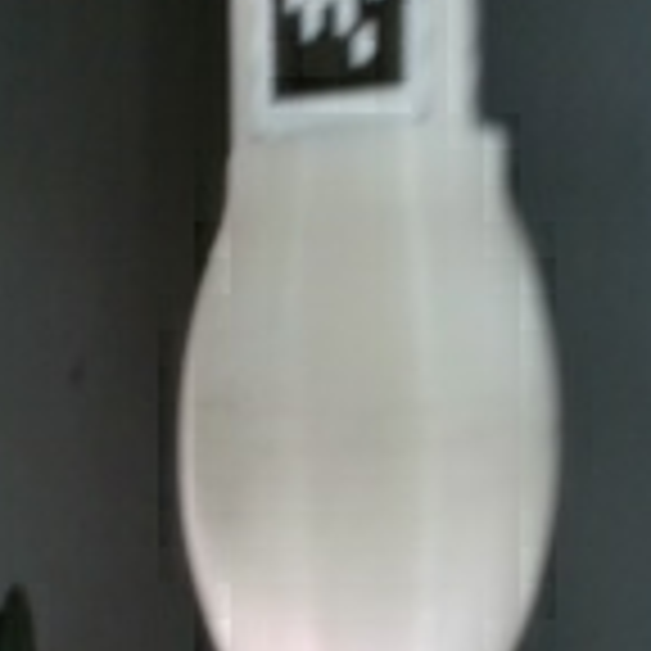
Operator: Camera distance of the spot at <621, 42>, in centimetres? Answer in a sentence.
Robot: The estimated depth of the spot at <621, 42> from the camera is 15.1 cm.
Operator: The spot at <124, 259> is how far from the camera, in centimetres? Answer in a sentence.
Robot: The spot at <124, 259> lies at roughly 14.8 cm from the camera.
Operator: Taking 30 cm as the threshold, is the spot at <11, 327> beyond it from the camera? Return a boolean.
Robot: false
Operator: At what distance from the camera does the spot at <571, 119> appear, in centimetres? Answer in a sentence.
Robot: As far as I can tell, the spot at <571, 119> is 15.2 cm from the camera.
